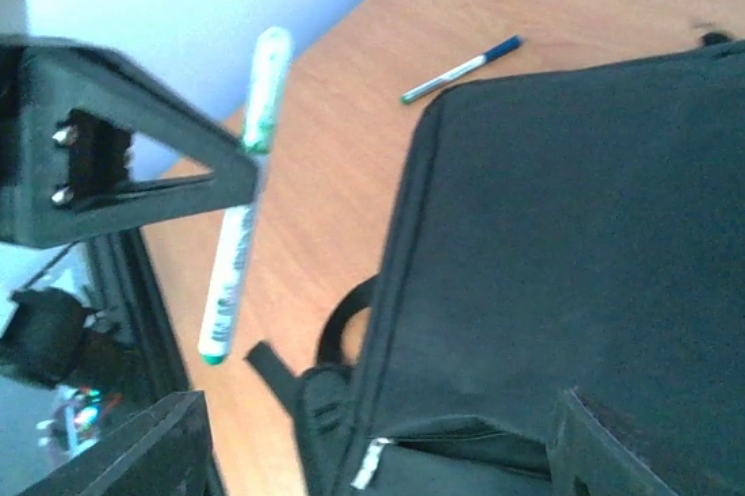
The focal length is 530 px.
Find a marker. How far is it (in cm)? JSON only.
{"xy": [274, 48], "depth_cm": 18.3}
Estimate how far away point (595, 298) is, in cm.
28.1
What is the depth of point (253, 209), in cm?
20.2
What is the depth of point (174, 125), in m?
0.181
